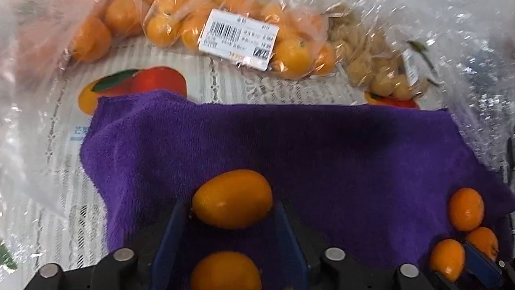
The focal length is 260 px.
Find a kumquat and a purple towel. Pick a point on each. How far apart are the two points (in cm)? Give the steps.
Kumquat: at (232, 199), depth: about 11.9 cm
Purple towel: at (338, 151), depth: about 17.3 cm
Difference in the image plane: about 7.9 cm
Depth difference = 17.3 - 11.9 = 5.4 cm
Total distance = sqrt(difference in the image plane^2 + depth difference^2) = sqrt(7.9^2 + 5.4^2) = 9.6 cm
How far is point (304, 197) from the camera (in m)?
0.158
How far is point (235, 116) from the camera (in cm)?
14.4
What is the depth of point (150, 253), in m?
0.077
